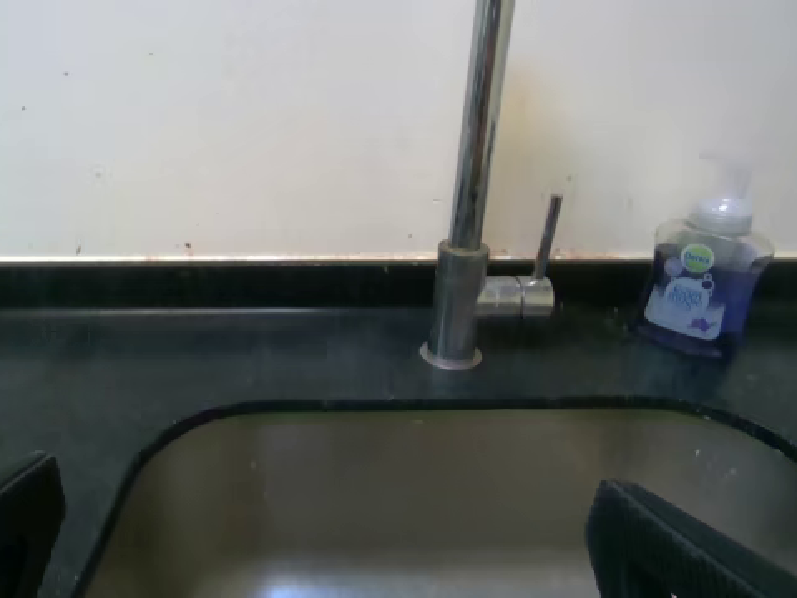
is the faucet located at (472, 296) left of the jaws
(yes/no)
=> no
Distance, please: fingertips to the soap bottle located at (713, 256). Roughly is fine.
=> around 45 centimeters
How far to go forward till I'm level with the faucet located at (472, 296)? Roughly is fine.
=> around 29 centimeters
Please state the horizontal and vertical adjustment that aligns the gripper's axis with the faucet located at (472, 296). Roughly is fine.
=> 10 centimeters to the right and 11 centimeters down
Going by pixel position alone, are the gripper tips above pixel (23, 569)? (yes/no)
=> yes
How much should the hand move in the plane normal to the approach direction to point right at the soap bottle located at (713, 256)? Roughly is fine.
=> 30 centimeters to the right and 9 centimeters down
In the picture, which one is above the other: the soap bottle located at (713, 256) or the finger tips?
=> the soap bottle located at (713, 256)
